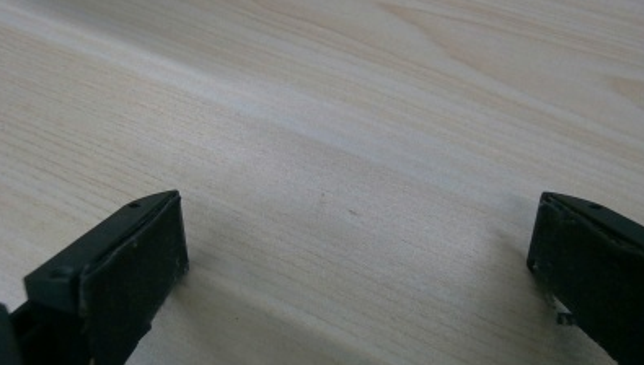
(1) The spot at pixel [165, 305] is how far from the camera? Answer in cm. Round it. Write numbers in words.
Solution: nine centimetres
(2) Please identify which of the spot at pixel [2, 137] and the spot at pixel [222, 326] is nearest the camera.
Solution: the spot at pixel [222, 326]
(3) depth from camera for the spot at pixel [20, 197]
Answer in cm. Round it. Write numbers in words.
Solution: eleven centimetres
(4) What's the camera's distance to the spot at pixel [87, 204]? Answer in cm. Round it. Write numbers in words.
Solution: eleven centimetres
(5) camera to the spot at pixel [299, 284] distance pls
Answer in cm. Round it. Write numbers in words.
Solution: ten centimetres
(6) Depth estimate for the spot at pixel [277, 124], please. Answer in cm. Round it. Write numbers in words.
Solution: twelve centimetres
